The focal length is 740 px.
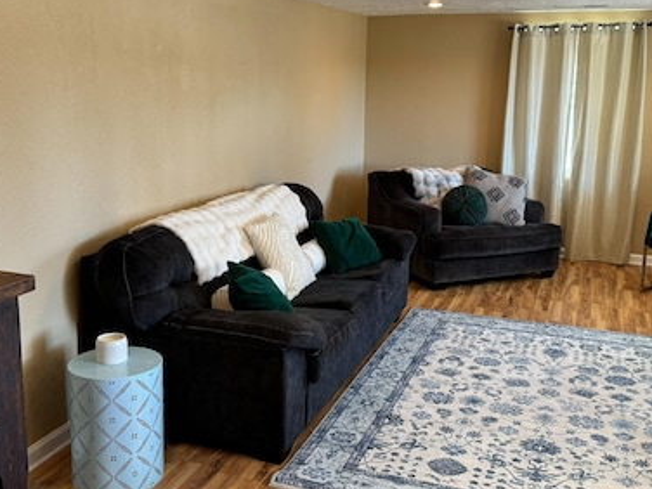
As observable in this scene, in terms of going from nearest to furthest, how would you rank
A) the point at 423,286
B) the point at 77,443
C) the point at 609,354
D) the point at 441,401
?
the point at 77,443
the point at 441,401
the point at 609,354
the point at 423,286

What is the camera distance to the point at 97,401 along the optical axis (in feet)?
9.00

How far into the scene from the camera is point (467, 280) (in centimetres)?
583

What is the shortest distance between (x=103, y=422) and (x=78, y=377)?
193 mm

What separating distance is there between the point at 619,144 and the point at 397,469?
4411 millimetres

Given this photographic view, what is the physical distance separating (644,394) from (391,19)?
4.31 m

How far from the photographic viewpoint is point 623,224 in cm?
654

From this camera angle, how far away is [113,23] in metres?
3.31

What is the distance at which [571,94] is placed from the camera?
21.4 feet

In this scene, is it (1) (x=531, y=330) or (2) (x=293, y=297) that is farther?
(1) (x=531, y=330)

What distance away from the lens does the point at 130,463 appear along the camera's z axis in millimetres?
2840

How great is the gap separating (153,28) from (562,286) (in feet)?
12.5

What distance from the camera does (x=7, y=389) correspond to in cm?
224

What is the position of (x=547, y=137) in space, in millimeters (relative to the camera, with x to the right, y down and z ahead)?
(1965, -954, 6651)

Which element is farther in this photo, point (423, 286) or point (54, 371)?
point (423, 286)

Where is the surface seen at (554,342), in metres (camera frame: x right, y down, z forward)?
(1.39, 0.60, 4.61)

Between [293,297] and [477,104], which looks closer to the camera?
[293,297]

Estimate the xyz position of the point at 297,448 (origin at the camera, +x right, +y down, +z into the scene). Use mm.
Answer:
(-128, 896, 3272)

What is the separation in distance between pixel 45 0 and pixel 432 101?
458 cm

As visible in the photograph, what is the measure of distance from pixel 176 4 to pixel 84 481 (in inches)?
93.3

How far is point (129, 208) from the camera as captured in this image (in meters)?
3.57

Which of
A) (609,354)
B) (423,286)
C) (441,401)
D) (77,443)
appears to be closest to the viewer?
(77,443)

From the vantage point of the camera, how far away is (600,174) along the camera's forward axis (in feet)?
21.5
